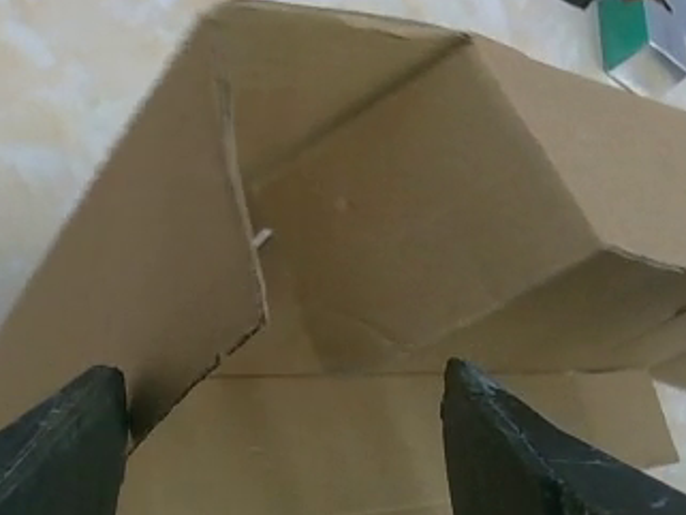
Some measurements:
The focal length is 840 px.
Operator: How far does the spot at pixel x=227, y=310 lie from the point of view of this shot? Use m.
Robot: Its depth is about 0.140 metres.
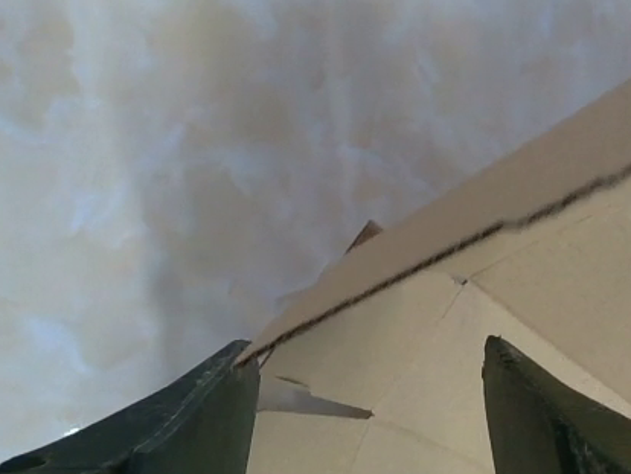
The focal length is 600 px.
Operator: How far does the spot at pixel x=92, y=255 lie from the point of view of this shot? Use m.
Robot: Its depth is about 0.202 metres.
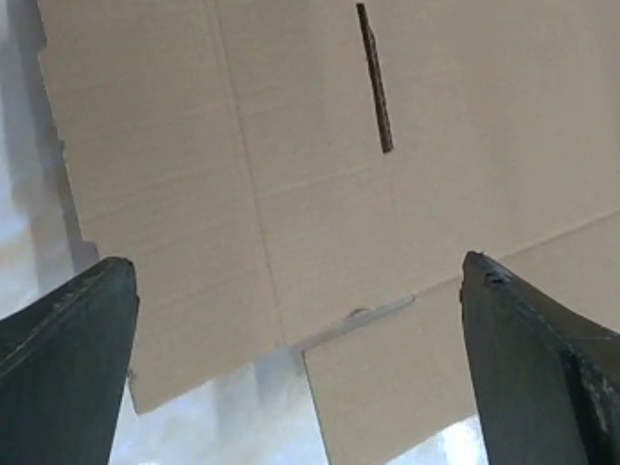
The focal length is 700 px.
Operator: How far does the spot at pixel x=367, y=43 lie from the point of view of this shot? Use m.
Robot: Its depth is about 0.276 metres.
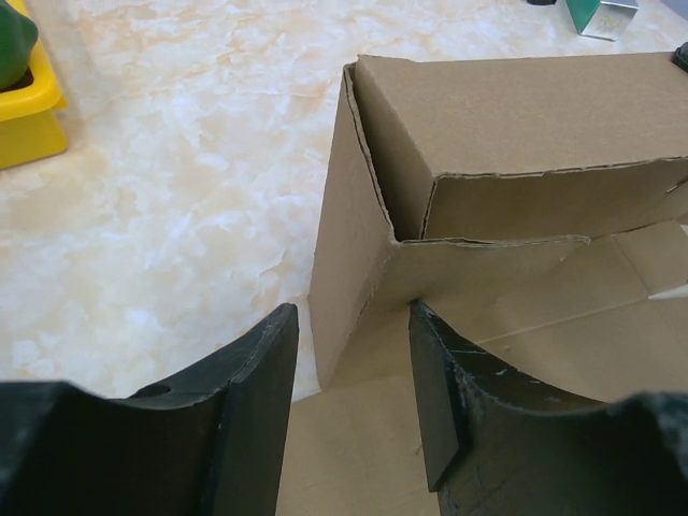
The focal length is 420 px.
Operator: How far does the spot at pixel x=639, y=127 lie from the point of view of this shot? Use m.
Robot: Its depth is about 0.122 metres.
